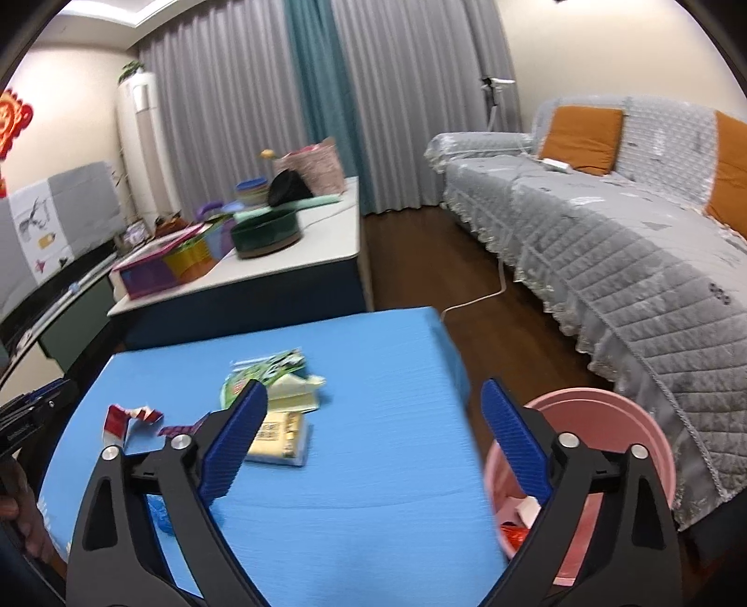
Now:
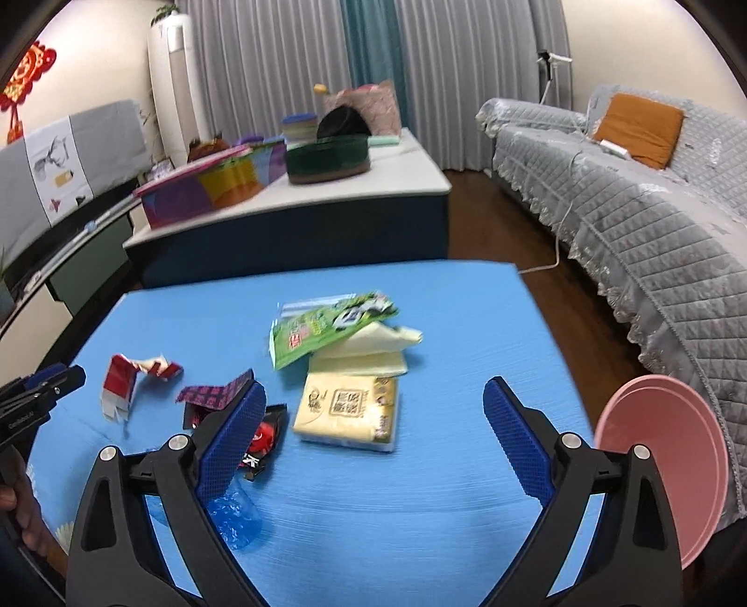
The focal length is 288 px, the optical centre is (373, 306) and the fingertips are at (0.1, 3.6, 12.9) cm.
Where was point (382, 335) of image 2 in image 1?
[292, 382]
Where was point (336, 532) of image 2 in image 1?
[262, 521]
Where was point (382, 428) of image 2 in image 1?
[289, 447]
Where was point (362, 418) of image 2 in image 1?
[276, 441]
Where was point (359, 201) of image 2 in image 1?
[286, 273]
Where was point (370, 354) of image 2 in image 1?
[287, 397]
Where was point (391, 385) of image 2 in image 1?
[297, 418]
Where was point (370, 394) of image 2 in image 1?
[283, 424]
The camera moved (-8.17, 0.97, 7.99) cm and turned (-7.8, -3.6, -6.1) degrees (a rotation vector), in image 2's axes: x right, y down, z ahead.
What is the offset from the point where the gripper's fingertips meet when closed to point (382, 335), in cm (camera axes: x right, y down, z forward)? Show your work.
Same point in image 1: (292, 382)
Lens distortion: too large to triangulate
Depth ≈ 23.1 cm
Right of the camera = (x − centre x) × depth ÷ focal length = (382 − 373) × 23.1 ÷ 288 = 0.7 cm
Down from the camera = (y − centre y) × depth ÷ focal length = (335 − 306) × 23.1 ÷ 288 = 2.3 cm
Offset = (right, down, depth) − fingertips = (0.7, 2.3, 23.1) − (0.1, 3.6, 12.9) = (0.6, -1.3, 10.2) cm
Would the fingertips close on that exact spot? no
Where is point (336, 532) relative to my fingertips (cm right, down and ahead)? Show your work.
Same point in image 1: (262, 521)
Lens distortion: too large to triangulate
Depth ≈ 14.5 cm
Right of the camera ≈ -2.4 cm
Down from the camera ≈ 14.9 cm
Offset = (right, down, depth) − fingertips = (-2.4, 14.9, 14.5) − (0.1, 3.6, 12.9) = (-2.5, 11.3, 1.6) cm
Would the fingertips close on that exact spot? no
